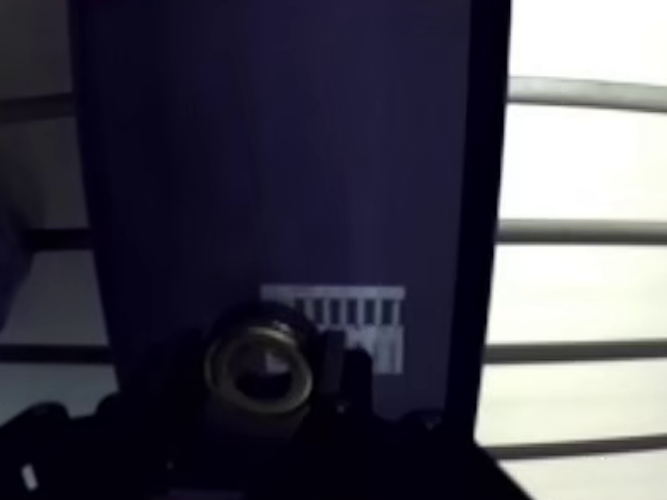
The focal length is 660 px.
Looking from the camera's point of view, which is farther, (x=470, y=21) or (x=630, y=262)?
(x=630, y=262)

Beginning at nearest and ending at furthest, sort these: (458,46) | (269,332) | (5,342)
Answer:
(269,332), (458,46), (5,342)

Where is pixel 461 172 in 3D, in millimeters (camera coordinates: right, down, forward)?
(41, -25, 207)

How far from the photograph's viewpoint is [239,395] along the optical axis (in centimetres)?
17.4

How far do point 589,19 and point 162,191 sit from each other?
0.153 metres

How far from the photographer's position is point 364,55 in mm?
195

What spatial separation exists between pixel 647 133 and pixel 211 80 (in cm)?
14.8

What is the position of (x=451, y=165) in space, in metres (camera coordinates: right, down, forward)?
(0.038, -0.027, 0.207)

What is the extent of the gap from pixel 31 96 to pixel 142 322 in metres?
0.092

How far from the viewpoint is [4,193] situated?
224mm

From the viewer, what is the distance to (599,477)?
0.264m

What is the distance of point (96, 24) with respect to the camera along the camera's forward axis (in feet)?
0.632

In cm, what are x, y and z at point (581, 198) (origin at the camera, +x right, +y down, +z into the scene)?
(8.6, -1.9, 21.6)

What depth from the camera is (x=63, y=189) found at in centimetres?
22.2

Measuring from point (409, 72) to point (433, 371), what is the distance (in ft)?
0.356

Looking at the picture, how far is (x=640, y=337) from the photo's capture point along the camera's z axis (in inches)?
9.27

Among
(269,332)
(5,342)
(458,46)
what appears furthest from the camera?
(5,342)

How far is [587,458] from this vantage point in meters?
0.260

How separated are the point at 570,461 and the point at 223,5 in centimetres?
22.8

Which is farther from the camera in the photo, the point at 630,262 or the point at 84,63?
the point at 630,262

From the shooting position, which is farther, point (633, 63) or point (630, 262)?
point (630, 262)

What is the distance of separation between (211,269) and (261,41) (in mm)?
80

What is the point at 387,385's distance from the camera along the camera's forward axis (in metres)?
0.239
